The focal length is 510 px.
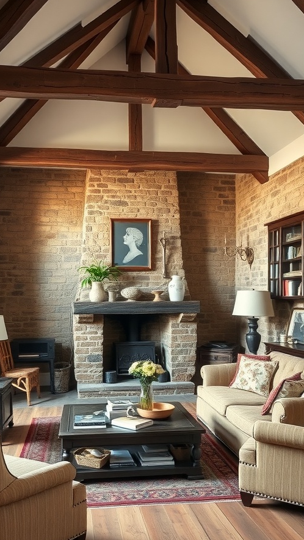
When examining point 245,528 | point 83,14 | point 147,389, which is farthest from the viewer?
point 83,14

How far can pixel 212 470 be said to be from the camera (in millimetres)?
4243

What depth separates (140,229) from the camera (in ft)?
26.0

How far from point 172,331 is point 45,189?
3101mm

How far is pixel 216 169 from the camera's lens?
24.6 feet

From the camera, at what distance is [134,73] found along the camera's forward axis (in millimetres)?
4564

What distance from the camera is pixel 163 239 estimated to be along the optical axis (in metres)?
7.92

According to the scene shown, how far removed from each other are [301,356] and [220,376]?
2.95 ft

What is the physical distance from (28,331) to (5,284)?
2.78ft

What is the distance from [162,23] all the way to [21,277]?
4.66 m

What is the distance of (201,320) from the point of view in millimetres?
8757

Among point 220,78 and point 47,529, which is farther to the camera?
point 220,78

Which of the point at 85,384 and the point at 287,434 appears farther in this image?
the point at 85,384

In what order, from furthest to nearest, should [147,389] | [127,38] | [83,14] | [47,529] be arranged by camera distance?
[127,38], [83,14], [147,389], [47,529]

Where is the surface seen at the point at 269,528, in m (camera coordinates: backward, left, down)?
(-3.18, -0.74, 1.63)

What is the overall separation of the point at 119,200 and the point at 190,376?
2873 mm

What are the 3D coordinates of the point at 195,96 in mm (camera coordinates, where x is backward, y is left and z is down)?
(-4668, -393, -1564)

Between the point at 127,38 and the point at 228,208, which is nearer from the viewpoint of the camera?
the point at 127,38

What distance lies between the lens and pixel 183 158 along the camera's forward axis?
24.2 feet

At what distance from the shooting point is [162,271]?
7.96 m

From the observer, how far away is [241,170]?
7.54 metres

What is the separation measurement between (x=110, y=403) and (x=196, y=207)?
4920 mm

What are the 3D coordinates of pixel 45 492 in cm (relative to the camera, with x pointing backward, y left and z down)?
(-269, 57, 118)
